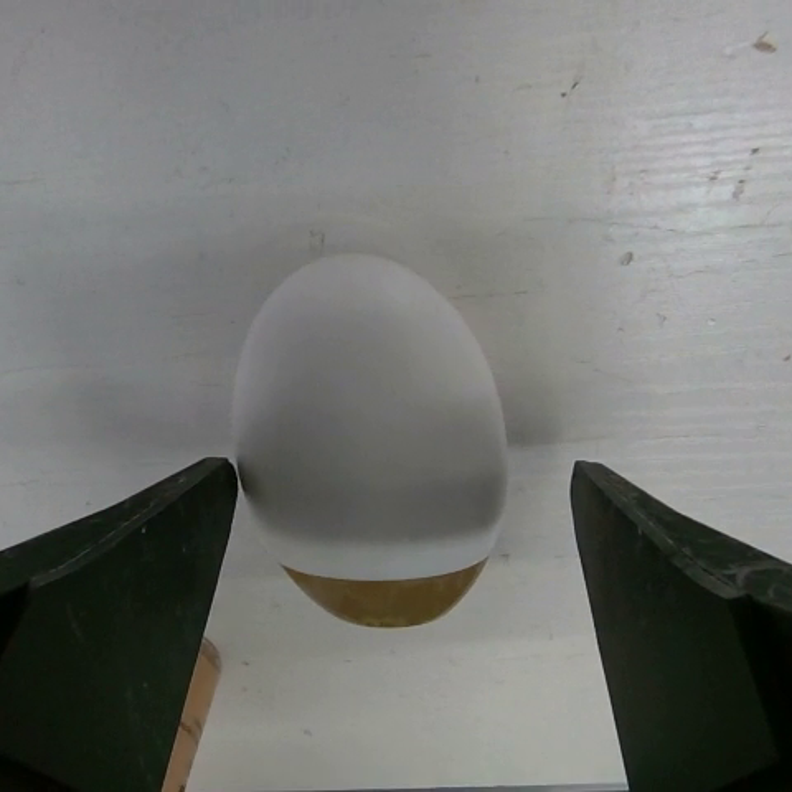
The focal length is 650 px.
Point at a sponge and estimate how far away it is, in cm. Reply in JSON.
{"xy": [370, 413], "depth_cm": 13.9}
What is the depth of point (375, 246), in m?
0.134
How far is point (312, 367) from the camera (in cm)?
13.7
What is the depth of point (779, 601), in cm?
6.8
